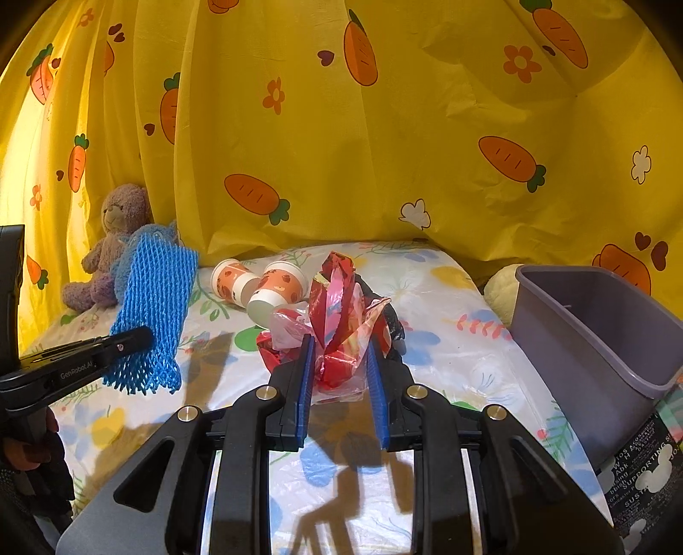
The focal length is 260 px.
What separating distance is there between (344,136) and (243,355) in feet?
1.20

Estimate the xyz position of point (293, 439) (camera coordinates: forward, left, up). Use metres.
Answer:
(0.064, 0.013, -0.045)

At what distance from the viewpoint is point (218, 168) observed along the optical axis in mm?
499

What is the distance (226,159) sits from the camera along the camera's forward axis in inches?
19.75

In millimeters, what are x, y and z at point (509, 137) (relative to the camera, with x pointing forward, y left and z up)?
(392, -343, 286)

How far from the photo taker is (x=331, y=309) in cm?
11.3

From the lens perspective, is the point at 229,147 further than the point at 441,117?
Yes

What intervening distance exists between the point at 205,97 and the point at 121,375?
20.98 inches

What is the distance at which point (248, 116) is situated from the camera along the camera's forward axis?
18.41 inches

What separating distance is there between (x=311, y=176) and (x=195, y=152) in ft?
0.80

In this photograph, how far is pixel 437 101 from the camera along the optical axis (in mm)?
413

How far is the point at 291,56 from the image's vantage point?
13.40 inches

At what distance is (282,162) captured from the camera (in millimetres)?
499

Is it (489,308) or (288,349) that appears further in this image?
(489,308)

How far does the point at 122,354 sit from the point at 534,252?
0.69 meters

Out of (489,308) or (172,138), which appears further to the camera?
(172,138)

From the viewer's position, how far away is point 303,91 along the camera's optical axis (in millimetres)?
376

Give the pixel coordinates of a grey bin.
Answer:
[598, 325]

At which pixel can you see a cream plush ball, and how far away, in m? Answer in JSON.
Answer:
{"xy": [504, 286], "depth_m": 0.390}
